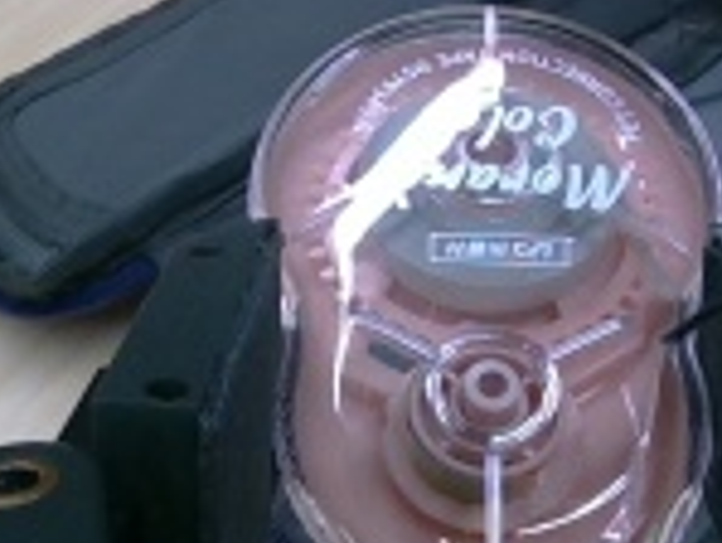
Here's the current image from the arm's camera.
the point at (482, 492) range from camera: 0.091 m
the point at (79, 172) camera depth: 0.239 m
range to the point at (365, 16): 0.258 m
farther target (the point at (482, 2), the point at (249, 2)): the point at (249, 2)
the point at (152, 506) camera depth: 0.075 m
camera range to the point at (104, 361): 0.242 m
